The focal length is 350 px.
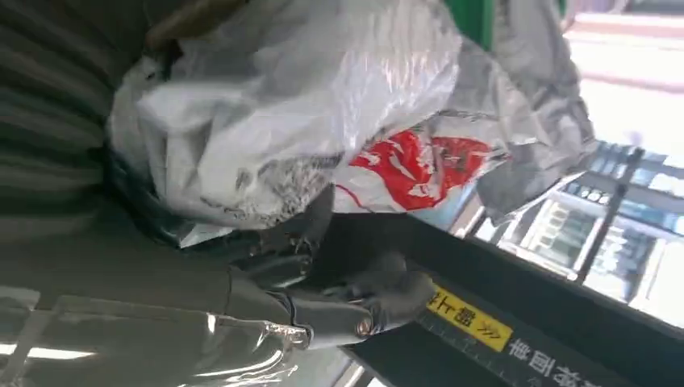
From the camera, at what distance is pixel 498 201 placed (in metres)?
0.38

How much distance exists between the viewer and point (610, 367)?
0.775ft

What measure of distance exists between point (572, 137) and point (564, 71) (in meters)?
0.06

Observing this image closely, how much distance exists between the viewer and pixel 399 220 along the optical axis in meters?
0.37

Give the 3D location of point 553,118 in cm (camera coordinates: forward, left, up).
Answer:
(32.2, -19.6, 7.2)

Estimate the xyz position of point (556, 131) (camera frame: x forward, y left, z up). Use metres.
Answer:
(0.323, -0.200, 0.060)

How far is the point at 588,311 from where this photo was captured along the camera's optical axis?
26.3 centimetres

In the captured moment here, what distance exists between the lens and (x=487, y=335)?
0.889ft

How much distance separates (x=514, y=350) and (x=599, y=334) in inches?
2.38

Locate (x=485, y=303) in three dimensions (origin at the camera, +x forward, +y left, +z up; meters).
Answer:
(0.288, -0.118, -0.089)

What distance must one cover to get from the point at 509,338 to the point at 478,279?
0.176ft

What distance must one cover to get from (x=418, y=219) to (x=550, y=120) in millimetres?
155

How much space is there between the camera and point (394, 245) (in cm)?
35.1

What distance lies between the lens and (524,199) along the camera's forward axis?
0.36 m

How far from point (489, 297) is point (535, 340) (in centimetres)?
4.4

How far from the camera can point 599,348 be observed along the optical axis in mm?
245

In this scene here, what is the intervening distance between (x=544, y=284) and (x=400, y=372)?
138 mm

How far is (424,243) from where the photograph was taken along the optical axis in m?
0.34
